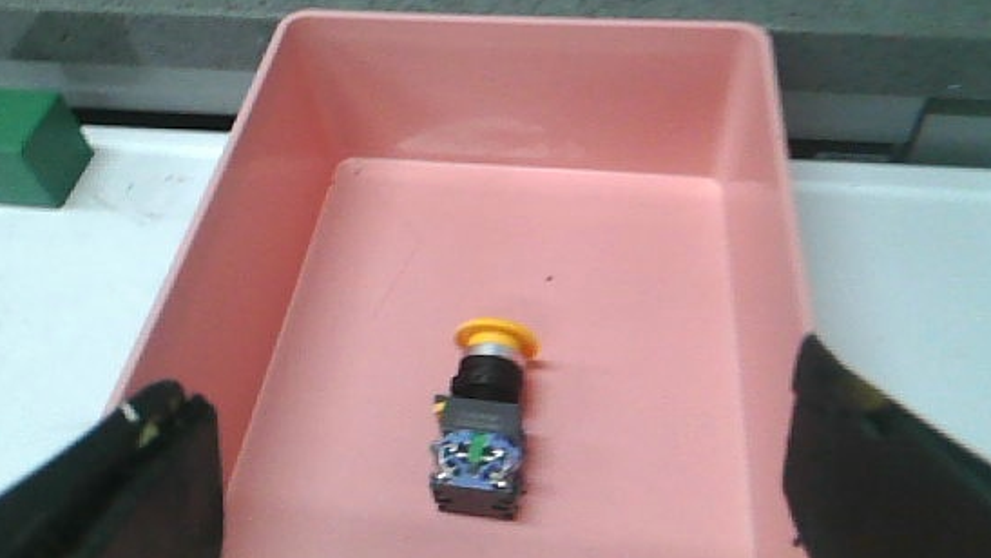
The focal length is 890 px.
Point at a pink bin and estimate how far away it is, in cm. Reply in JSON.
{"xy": [575, 178], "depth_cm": 50.3}
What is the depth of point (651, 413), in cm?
40.4
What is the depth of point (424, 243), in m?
0.48
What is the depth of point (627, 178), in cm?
50.0
